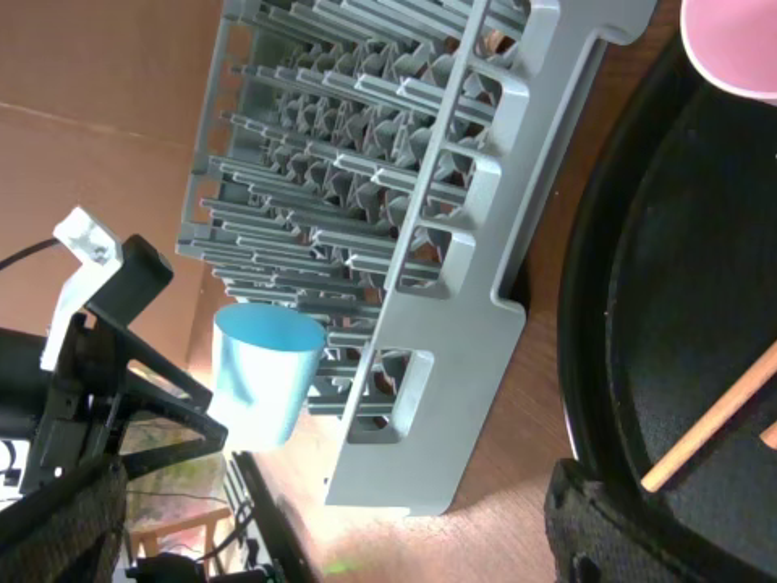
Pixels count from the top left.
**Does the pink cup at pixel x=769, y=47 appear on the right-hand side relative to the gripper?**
Yes.

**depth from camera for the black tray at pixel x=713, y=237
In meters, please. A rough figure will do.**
0.23 metres.

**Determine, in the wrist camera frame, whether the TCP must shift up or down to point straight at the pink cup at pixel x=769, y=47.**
Up.

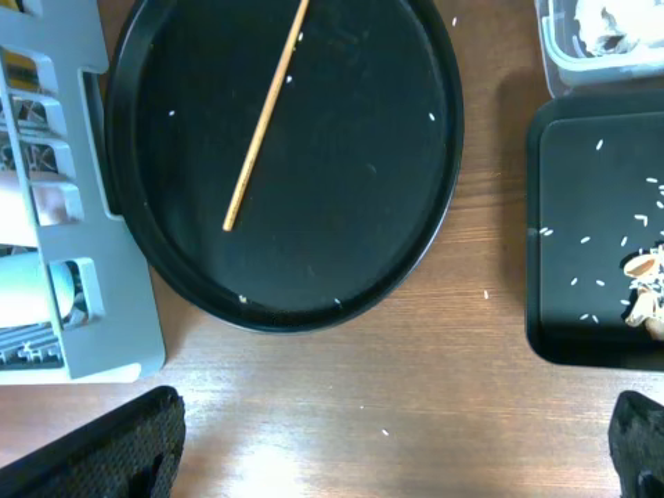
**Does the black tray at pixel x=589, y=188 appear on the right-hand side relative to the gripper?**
Yes.

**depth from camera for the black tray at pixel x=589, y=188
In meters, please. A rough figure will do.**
0.34 metres.

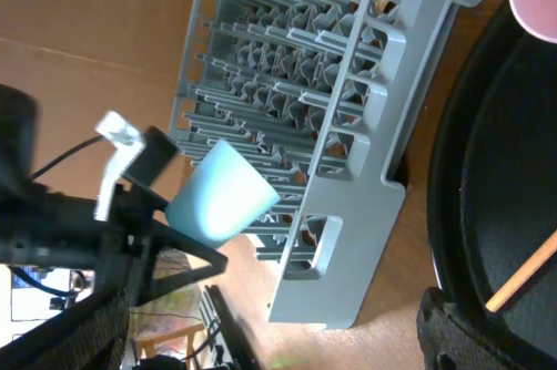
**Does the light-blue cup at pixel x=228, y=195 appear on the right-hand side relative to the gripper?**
No.

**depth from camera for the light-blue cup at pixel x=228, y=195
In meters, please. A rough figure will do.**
0.30 metres.

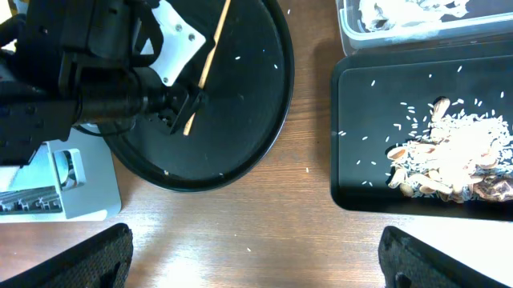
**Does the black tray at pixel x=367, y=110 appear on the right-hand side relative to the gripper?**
Yes.

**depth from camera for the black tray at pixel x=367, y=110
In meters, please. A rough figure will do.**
0.34 metres.

